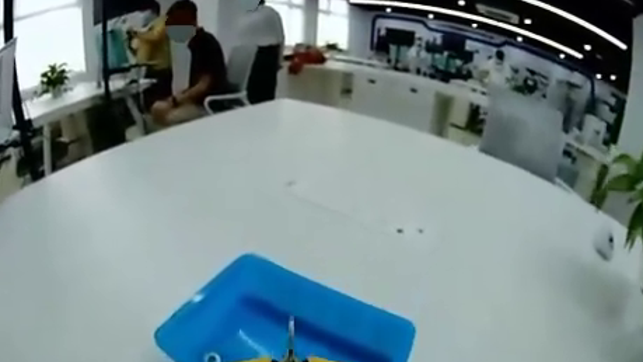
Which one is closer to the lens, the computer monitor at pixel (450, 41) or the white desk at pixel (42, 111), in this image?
The white desk

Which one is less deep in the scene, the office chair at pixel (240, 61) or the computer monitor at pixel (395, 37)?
The office chair

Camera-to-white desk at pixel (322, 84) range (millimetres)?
3045 millimetres

